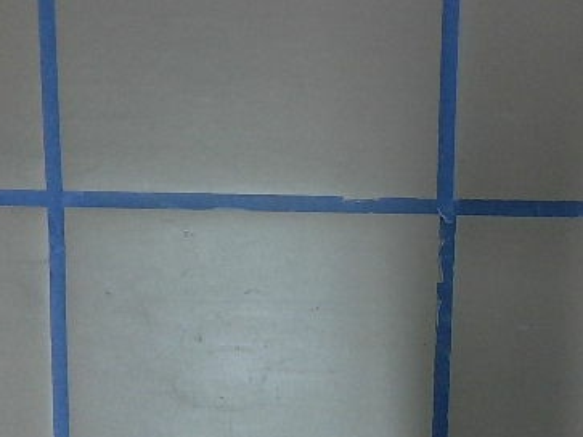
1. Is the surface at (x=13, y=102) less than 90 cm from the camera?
Yes
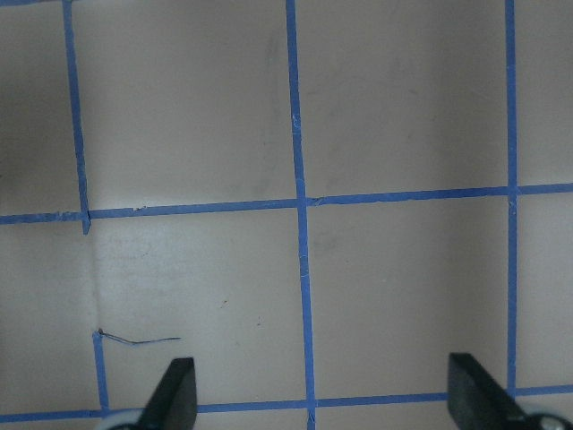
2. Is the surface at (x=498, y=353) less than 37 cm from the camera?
No
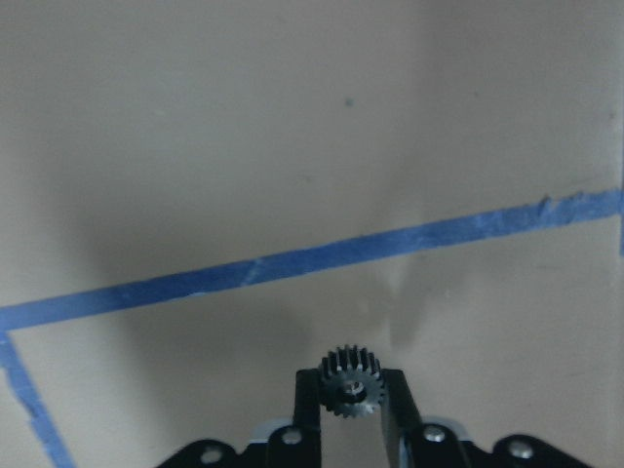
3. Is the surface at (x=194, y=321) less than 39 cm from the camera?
Yes
